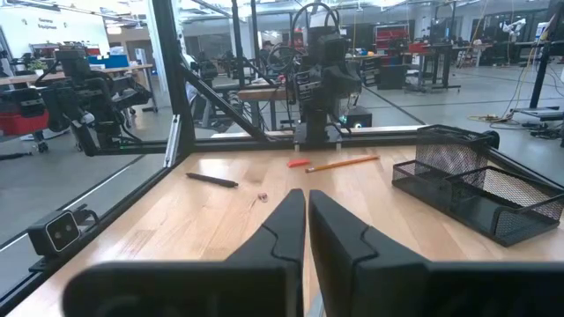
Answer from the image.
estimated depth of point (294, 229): 7.1 centimeters
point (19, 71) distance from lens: 343.1 centimeters
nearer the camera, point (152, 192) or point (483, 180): point (483, 180)
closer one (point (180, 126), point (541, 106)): point (180, 126)
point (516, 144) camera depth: 302.7 centimeters
